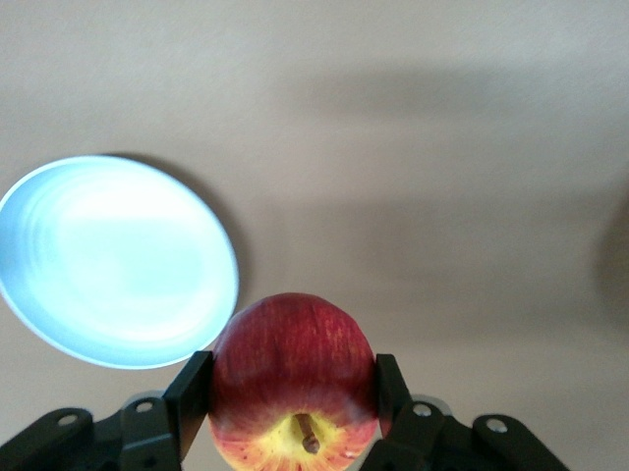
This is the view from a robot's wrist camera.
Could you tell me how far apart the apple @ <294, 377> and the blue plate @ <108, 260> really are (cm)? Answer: 27 centimeters
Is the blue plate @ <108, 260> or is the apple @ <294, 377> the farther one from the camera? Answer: The blue plate
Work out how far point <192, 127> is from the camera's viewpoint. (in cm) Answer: 30 centimeters
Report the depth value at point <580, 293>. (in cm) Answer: 37 centimeters
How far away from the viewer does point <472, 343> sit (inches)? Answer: 15 inches
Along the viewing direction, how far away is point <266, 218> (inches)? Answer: 13 inches
